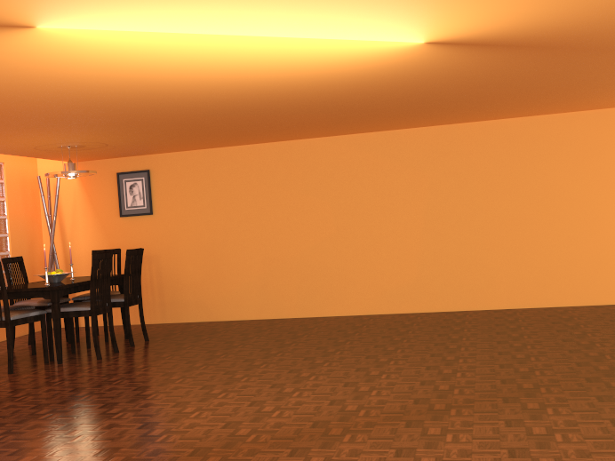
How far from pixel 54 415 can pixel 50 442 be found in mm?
575

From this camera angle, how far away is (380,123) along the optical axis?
6.81 meters

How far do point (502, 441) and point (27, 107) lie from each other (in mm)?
3224

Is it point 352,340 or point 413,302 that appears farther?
point 413,302

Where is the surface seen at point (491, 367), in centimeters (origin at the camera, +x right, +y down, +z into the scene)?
(106, 79, 460)

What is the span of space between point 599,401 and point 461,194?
378 centimetres

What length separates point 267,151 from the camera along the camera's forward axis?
765 centimetres

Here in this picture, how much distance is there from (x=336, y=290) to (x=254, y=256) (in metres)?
0.87

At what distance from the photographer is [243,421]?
3.70 meters

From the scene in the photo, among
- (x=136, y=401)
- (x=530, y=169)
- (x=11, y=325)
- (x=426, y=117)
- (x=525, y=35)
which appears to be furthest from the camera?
(x=530, y=169)

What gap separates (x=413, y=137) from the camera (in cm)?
734

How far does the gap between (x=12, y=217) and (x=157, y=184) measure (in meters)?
1.46

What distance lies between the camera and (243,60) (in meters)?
3.79

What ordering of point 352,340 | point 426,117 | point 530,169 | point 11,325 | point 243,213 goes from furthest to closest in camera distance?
point 243,213 > point 530,169 > point 426,117 > point 352,340 > point 11,325

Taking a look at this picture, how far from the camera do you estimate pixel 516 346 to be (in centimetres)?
522

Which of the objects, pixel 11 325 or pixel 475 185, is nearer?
pixel 11 325

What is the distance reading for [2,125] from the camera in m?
5.23

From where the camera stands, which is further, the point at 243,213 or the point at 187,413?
the point at 243,213

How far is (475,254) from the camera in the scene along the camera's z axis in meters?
7.25

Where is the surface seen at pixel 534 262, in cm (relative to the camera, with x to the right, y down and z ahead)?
(203, 29, 714)

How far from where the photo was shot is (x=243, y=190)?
25.3 feet

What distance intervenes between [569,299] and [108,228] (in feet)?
14.8

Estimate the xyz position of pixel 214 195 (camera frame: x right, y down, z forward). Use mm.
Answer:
(-921, -343, 7774)
